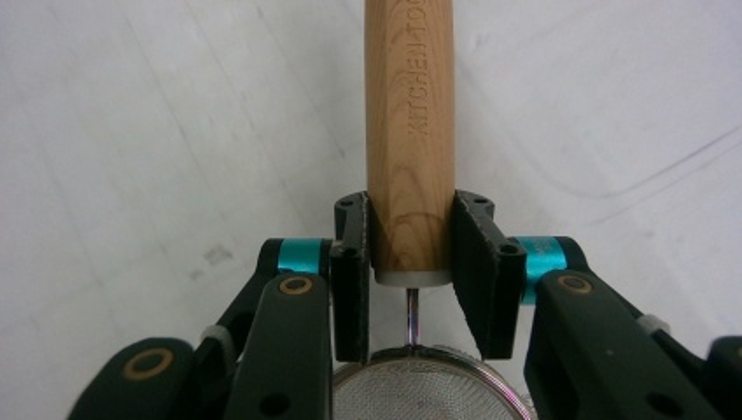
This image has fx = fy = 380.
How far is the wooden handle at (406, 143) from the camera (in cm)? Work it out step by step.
True span ~ 2.2 cm
Endpoints: (368, 143), (452, 143)
Span in the image = 452 - 368 = 84 px
Distance from the camera = focal length * true span / span in the image = 380 * 2.2 / 84 = 10.0 cm
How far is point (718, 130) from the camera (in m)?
0.140
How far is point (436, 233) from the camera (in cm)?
9.7
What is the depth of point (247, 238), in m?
0.133
